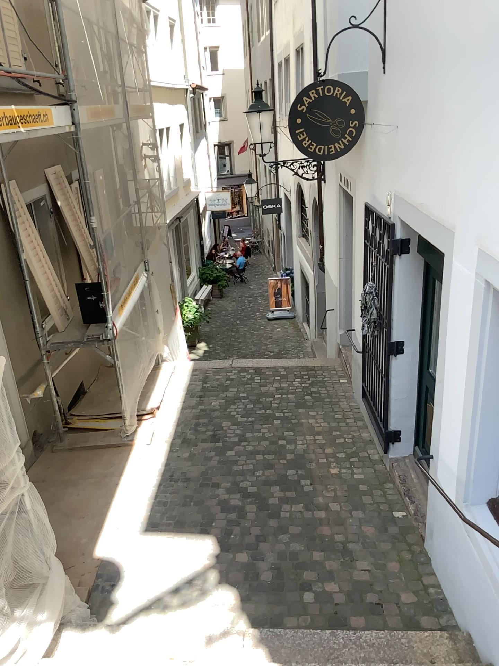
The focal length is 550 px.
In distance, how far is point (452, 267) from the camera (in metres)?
2.91

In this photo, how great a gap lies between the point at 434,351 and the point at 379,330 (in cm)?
55

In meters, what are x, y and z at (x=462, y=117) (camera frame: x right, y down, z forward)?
(0.99, -1.00, 2.59)

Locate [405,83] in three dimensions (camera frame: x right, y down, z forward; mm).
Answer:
(985, -1574, 3510)

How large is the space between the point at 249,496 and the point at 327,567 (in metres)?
1.08

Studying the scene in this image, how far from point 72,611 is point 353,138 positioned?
3.92m

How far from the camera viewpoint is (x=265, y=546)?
4.02 meters

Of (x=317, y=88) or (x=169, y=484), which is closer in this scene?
(x=317, y=88)

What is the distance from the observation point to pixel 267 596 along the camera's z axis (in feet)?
11.4

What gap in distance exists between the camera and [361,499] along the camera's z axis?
179 inches

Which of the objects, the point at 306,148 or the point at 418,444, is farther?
the point at 418,444

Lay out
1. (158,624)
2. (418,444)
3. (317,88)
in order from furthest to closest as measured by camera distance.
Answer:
(418,444)
(317,88)
(158,624)

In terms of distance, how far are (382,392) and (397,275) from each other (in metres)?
1.13

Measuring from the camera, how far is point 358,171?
4996mm

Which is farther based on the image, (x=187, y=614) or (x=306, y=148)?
(x=306, y=148)

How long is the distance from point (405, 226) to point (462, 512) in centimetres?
218

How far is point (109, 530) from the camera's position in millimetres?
4320

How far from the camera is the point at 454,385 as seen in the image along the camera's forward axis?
2990 millimetres

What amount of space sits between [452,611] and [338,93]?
3699mm

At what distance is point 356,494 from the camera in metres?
4.63

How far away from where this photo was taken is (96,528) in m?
4.29

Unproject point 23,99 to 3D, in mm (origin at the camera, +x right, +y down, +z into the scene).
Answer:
(-1514, -1546, 3680)

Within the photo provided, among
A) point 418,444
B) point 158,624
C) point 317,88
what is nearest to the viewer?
point 158,624
